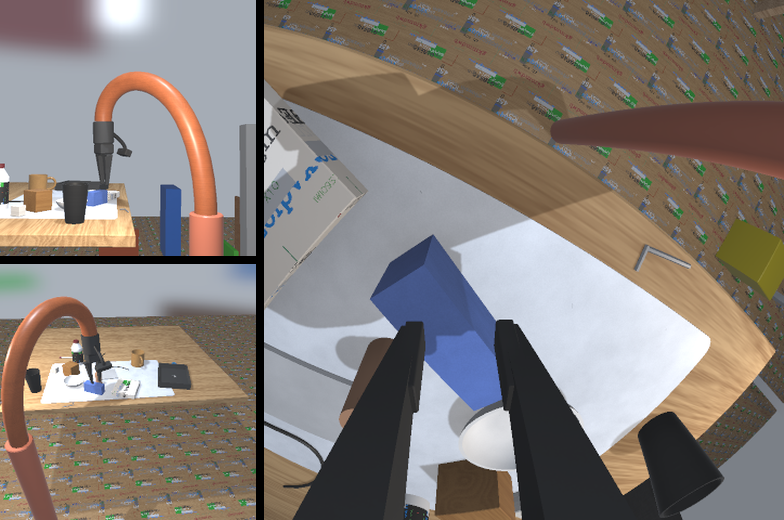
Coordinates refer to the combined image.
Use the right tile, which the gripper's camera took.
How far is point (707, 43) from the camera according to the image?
1007 mm

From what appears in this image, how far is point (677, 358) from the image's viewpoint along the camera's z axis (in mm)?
244

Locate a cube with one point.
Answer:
[473,493]

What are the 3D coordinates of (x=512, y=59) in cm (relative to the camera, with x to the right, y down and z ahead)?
(-0.3, -70.3, 92.4)

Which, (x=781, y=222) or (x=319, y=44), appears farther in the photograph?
(x=781, y=222)

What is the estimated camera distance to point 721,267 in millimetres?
1458

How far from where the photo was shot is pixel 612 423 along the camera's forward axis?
0.264m

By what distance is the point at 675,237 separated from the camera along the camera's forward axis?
131.9 centimetres

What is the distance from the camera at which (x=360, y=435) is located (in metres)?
0.057

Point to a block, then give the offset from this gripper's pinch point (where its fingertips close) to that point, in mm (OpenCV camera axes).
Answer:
(445, 320), offset (-11, -1, 22)

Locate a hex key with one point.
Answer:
(658, 253)

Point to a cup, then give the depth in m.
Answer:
[675, 464], 0.218 m

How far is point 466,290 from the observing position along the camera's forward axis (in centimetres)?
16.4

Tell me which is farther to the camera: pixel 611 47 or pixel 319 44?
pixel 611 47

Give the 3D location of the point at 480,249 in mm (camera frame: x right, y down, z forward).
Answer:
(-25, -6, 173)

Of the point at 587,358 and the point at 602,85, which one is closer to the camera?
the point at 587,358

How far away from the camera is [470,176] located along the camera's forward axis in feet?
0.517

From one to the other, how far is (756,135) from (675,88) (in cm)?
107.0

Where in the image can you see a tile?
(300, 392)

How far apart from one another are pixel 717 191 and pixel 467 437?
1.542 metres

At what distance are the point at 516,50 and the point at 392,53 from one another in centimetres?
43.8

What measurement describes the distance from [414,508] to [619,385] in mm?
274
